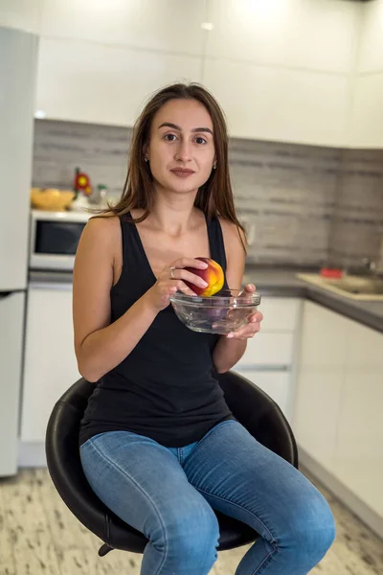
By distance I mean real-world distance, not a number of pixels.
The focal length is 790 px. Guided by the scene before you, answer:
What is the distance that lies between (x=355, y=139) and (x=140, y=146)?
1868 millimetres

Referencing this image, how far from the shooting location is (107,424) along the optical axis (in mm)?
1686

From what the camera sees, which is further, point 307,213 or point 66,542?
point 307,213

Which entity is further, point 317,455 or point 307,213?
point 307,213

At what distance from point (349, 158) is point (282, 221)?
1.46 ft

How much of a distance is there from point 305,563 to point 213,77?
90.0 inches

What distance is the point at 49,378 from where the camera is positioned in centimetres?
319

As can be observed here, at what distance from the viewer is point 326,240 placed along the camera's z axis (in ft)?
13.2

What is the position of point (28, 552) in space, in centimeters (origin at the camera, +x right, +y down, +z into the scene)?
(-54, 88, 263)

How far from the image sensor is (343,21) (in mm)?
3430

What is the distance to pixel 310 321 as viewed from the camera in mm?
3336

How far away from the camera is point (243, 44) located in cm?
333

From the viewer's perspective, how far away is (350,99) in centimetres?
352

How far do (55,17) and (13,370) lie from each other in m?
1.38

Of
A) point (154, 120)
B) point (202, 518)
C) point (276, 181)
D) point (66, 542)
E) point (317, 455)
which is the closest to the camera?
point (202, 518)

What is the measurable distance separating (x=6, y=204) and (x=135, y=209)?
3.97 ft

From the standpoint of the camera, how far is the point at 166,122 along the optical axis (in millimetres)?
1770

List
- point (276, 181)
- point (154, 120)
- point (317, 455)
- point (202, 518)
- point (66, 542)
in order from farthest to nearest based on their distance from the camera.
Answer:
point (276, 181), point (317, 455), point (66, 542), point (154, 120), point (202, 518)

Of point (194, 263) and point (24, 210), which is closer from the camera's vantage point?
point (194, 263)

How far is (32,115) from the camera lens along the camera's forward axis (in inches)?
115

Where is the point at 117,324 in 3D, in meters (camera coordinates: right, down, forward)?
(-0.15, 0.08, 1.63)

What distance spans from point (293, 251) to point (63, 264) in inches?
51.9

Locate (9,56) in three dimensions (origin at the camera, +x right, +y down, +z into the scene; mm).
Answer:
(-653, -827, 2842)
